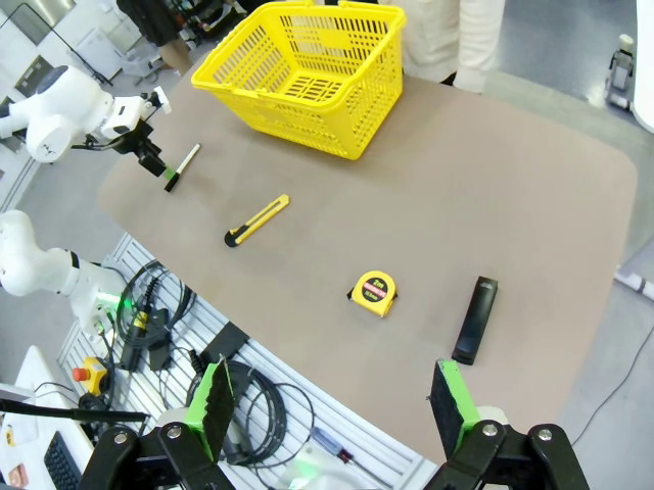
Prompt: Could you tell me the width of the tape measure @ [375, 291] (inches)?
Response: That'd be about 2.4 inches.

